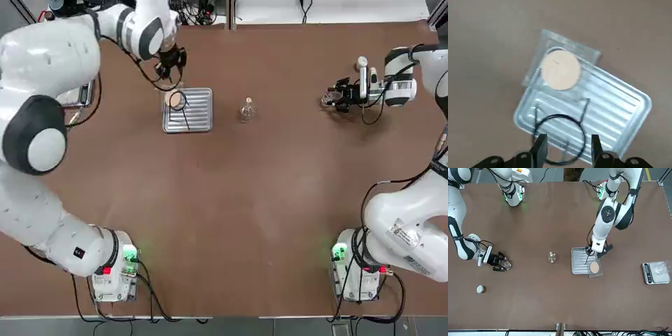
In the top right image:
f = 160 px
Relative to the gripper's fingertips, the round tan disc at column 560, row 69 is positioned 1 inch to the left, 3 inches up and 7 inches forward.
